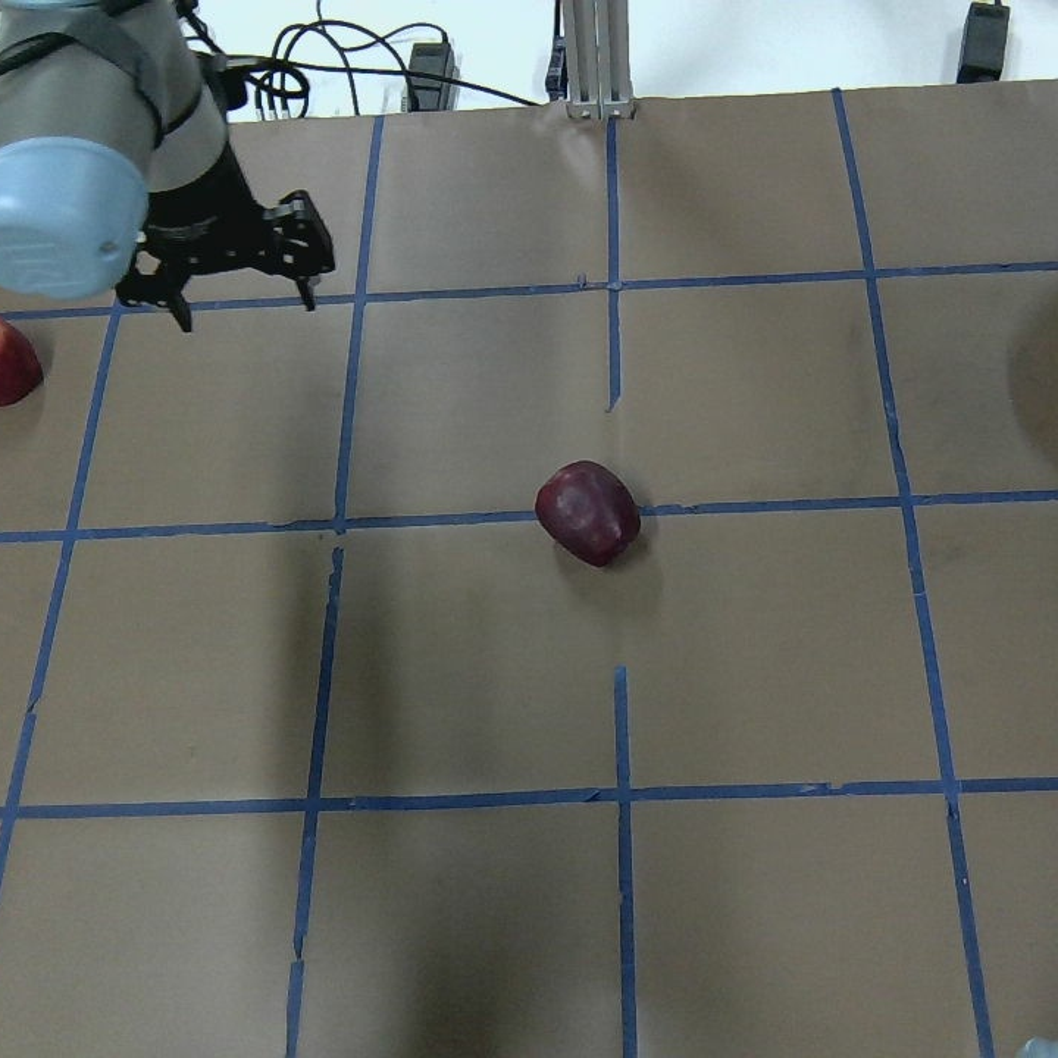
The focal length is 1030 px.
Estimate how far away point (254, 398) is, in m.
0.952
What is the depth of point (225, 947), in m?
0.759
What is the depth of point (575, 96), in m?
1.048
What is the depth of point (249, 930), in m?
0.760
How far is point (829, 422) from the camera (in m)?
0.908
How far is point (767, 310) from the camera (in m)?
0.956
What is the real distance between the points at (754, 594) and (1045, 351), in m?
0.358
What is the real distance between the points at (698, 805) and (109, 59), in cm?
60.7
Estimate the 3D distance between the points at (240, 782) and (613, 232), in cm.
60.3
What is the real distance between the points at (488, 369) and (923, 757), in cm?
50.5
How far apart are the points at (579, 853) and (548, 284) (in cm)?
52.5
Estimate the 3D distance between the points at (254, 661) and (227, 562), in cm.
9.6
